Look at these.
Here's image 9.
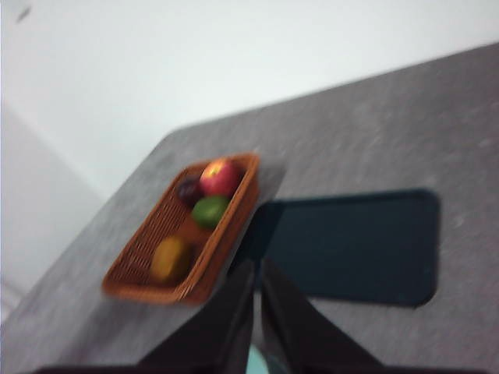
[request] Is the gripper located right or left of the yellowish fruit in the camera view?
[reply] right
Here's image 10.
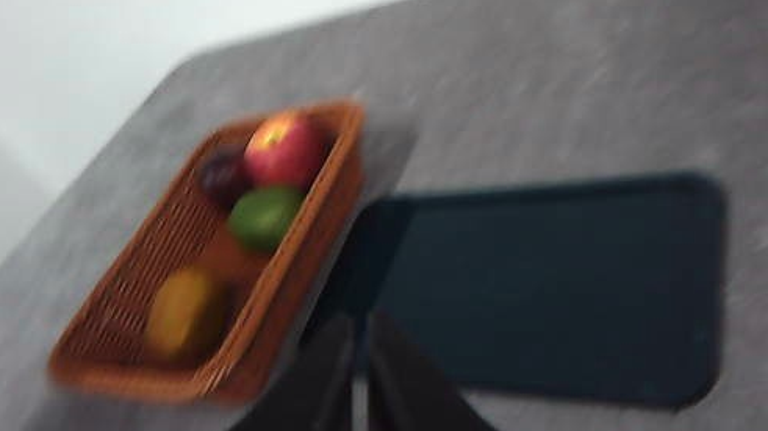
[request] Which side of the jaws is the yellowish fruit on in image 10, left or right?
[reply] left
